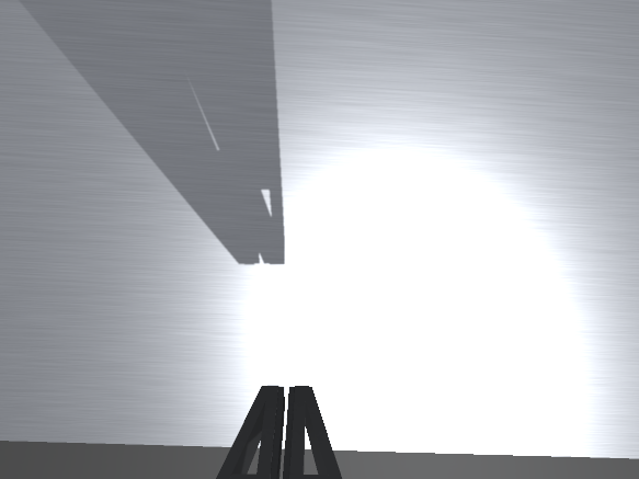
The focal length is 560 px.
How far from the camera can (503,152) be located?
112 millimetres

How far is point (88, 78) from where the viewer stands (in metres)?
0.105

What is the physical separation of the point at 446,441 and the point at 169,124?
0.106m

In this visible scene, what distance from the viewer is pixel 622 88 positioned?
10.6cm

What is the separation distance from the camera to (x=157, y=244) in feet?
0.398

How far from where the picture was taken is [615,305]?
0.425ft

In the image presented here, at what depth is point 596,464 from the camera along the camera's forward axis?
0.155m

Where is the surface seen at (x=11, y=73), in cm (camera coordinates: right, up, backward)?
(-5.7, 3.0, -10.4)

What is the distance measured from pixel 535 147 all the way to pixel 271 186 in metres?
0.053

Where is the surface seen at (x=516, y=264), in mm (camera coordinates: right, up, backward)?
(44, -6, -124)

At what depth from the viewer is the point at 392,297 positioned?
0.420 ft

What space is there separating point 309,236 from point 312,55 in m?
0.037

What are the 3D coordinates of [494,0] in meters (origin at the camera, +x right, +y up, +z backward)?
(0.031, 0.042, -0.099)

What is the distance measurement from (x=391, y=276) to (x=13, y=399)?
0.322ft

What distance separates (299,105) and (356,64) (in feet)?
0.043

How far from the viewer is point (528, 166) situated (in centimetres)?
11.3

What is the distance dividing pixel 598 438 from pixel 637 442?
11 mm

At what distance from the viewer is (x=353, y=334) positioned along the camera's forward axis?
0.133 m
